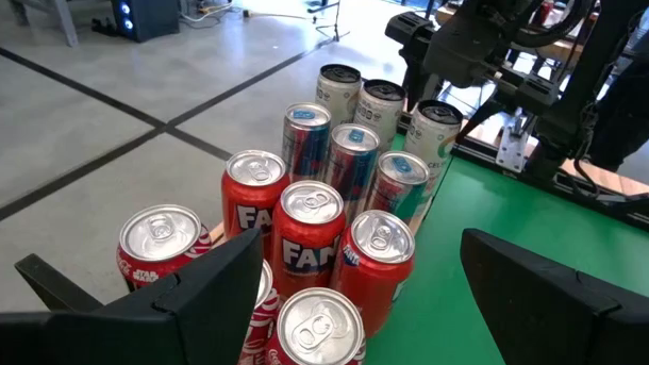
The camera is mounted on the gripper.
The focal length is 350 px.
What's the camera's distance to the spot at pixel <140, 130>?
It's about 73 inches away.
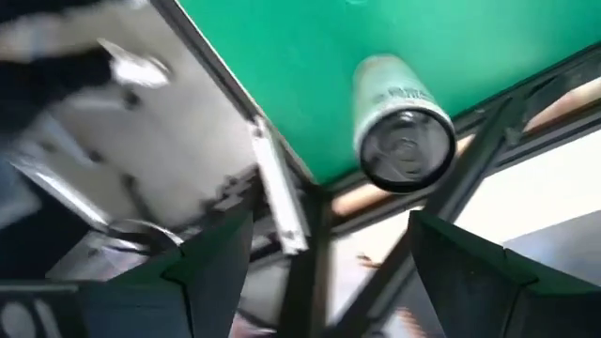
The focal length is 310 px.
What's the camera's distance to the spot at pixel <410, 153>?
It's about 7 inches away.
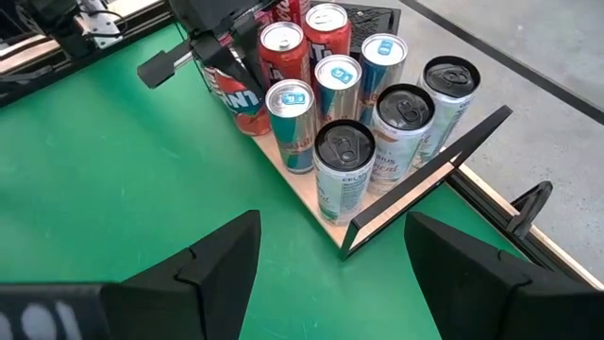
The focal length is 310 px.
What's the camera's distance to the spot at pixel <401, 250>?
It's about 17 inches away.
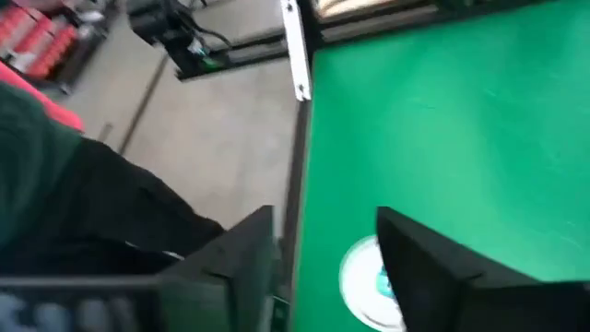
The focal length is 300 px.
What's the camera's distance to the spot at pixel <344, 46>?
It's about 20 inches away.
